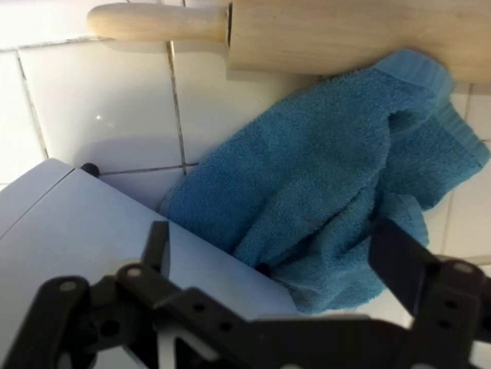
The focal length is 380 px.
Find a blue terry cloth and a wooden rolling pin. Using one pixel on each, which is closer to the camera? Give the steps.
Blue terry cloth: pixel (355, 152), depth ≈ 26.5 cm
Wooden rolling pin: pixel (326, 37), depth ≈ 22.2 cm
Depths: 22.2 < 26.5
Closer: wooden rolling pin
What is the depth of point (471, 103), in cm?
28.9
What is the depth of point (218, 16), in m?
0.233
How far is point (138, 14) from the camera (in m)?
0.235
